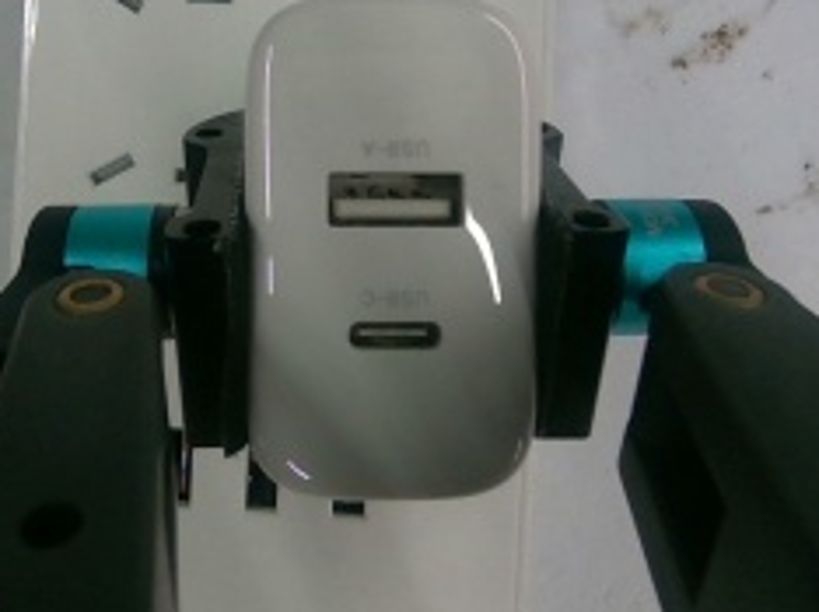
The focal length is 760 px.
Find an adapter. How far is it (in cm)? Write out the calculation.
Location: (393, 155)
Opposite edges: (253, 248), (533, 248)
Size in the image = 533 - 253 = 280 px
Physical size ~ 3.2 cm
Depth = focal length * physical size / size in the image = 760 * 3.2 / 280 = 8.7 cm
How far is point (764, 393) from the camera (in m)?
0.061
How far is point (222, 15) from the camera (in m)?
0.123
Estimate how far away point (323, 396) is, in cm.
8.8
